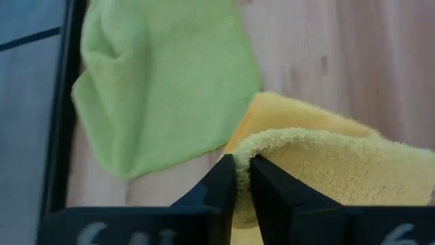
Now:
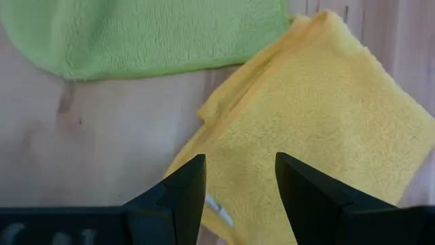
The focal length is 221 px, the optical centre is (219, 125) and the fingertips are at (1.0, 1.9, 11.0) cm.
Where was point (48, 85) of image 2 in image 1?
[117, 184]
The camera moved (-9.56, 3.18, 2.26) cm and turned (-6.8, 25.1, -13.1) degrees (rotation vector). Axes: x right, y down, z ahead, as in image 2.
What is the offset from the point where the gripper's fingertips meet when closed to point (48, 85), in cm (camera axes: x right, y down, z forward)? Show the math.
Match in image 1: (117, 184)
Lens distortion: small
With the camera's turn undone = (117, 184) rotated by (6.8, -25.1, 13.1) degrees = (-52, 127)
Shift in x = -52 - 48 = -100 px
Pixels from centre = -52 - 219 = -271 px
Depth = (focal length * move right - pixels from centre * move ahead) / shift = (221 * (-9.56) - (-271) * 2.26) / (-100) = (-2112.76 - (-612.46)) / (-100) = -1500.3 / (-100) = 15.0 cm
Right of the camera ~ -11.8 cm
Down from the camera ~ -2.7 cm
From the fingertips = (right, down, depth) - fingertips = (-11.8, -2.7, 15.0) - (1.0, 1.9, 11.0) = (-12.8, -4.6, 4.0) cm
Would the fingertips close on that exact spot? no
